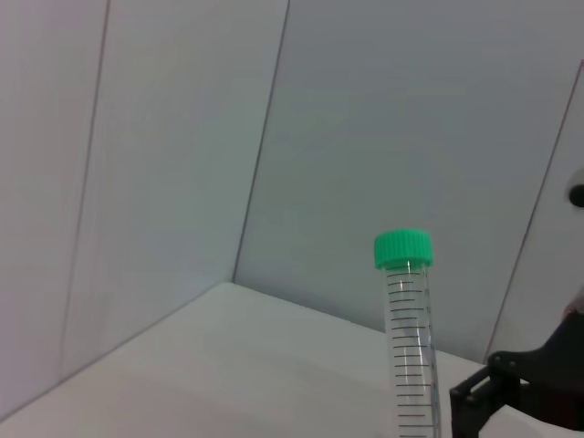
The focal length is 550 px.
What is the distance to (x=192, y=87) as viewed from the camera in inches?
23.53

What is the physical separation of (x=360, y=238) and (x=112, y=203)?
0.405 meters

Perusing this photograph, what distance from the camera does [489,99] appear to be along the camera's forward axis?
0.738 metres

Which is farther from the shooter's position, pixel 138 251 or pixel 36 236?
pixel 138 251

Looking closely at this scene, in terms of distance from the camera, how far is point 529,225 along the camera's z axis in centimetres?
75.2

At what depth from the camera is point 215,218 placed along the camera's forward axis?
750 mm

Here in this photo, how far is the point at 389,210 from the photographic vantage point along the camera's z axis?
0.796 metres

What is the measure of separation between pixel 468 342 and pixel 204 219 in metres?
0.411

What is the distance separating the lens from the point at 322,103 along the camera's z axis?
801 mm

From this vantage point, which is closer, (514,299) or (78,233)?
(78,233)

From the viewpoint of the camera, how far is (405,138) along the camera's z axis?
77.5 cm

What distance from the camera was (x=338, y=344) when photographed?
0.722 m

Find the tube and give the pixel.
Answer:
[408,338]

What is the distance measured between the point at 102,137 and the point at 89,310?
0.546 feet

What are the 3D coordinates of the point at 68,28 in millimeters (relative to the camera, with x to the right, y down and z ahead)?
(-156, -139, 404)

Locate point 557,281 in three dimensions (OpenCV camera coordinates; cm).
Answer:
(36.5, 8.1, 75.5)

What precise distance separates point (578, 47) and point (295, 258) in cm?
47.0

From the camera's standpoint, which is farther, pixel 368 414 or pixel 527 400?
pixel 368 414
